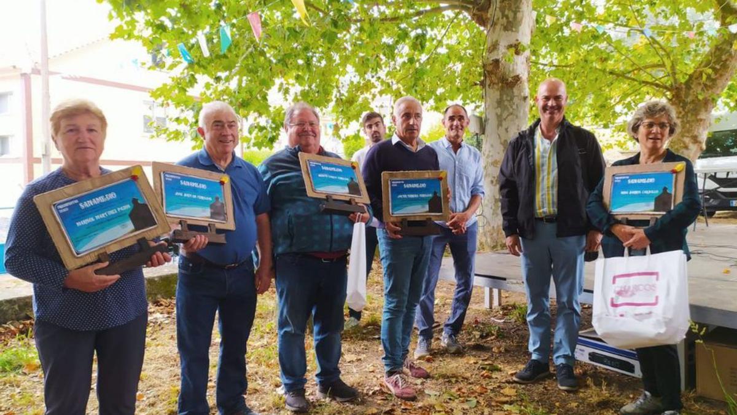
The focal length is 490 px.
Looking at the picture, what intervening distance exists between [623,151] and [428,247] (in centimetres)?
1860

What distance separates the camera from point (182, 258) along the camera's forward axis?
107 inches

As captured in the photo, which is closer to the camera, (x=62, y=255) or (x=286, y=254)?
(x=62, y=255)

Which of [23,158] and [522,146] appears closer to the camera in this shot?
[522,146]

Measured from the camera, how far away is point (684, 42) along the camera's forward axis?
9.76 meters

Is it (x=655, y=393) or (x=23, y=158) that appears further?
(x=23, y=158)

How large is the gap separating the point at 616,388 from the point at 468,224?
1.64m

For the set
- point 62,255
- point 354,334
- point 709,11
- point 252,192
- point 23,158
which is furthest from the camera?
point 23,158

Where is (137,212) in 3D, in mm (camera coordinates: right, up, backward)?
(-1049, -22, -2236)

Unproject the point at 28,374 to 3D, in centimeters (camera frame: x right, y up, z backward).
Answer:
(-275, -135, -399)

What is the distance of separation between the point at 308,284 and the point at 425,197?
101 cm

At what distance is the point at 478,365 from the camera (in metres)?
4.12

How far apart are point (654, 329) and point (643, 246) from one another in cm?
49

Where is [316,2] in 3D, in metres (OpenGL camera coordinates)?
(-0.68, 2.68, -6.46)

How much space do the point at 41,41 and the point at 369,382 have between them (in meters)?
17.5

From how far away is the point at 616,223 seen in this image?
3000mm

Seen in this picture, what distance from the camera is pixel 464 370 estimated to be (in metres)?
4.01

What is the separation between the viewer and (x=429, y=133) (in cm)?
2486

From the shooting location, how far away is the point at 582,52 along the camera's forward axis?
34.5ft

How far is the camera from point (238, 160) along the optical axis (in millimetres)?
2961

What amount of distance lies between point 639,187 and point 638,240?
309 millimetres

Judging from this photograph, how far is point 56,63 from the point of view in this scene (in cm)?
2289

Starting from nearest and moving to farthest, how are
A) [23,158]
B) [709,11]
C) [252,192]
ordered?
[252,192] < [709,11] < [23,158]
